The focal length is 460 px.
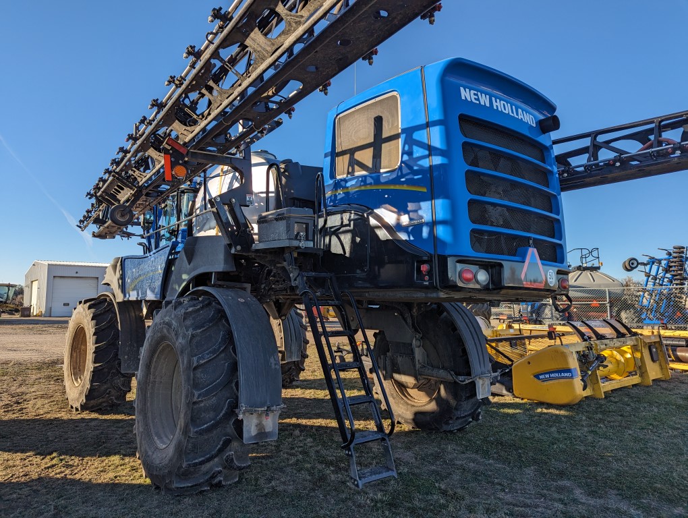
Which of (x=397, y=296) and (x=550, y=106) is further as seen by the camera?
(x=550, y=106)

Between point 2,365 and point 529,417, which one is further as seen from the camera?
point 2,365

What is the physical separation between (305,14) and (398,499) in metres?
3.54

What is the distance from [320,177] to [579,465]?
343 cm

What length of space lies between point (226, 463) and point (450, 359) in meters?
2.50

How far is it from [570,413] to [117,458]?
17.1 feet

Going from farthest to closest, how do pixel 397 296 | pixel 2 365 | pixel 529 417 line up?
pixel 2 365, pixel 529 417, pixel 397 296

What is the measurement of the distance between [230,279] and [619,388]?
632 cm

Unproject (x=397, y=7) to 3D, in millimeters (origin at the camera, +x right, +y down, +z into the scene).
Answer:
(340, -1599, 2900)

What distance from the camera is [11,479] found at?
3.65 m

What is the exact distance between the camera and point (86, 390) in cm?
582

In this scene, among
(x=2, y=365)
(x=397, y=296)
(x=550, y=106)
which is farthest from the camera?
(x=2, y=365)

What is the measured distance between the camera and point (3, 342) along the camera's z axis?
48.0 feet

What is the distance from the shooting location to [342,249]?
4.11 metres

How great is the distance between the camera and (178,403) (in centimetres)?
402

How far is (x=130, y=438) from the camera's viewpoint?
4.80 metres

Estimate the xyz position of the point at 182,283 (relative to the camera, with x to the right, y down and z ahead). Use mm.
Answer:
(-1615, 246, 4566)

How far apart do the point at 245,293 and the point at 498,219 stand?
2.20 m

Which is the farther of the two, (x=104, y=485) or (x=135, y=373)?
(x=135, y=373)

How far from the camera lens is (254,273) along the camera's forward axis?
15.5ft

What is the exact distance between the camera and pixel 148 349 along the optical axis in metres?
3.95

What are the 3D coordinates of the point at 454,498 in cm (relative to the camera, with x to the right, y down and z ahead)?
(81, 176, 335)

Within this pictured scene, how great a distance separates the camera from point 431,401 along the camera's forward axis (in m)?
4.97
